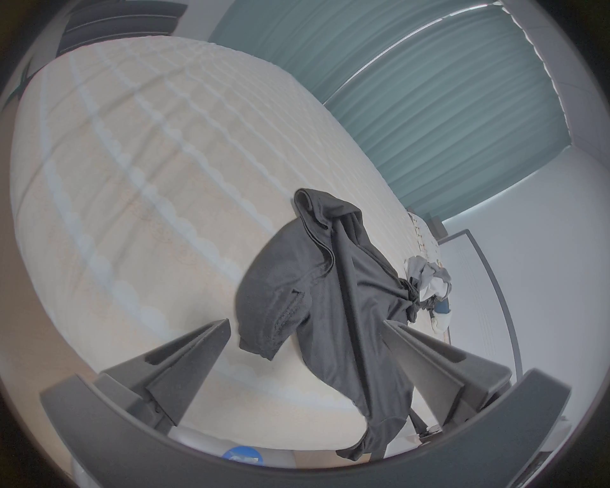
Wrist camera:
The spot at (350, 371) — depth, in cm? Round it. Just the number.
19
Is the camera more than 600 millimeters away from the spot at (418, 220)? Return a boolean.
true
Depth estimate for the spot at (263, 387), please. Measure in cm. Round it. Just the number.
12
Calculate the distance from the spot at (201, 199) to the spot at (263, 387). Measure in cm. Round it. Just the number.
20
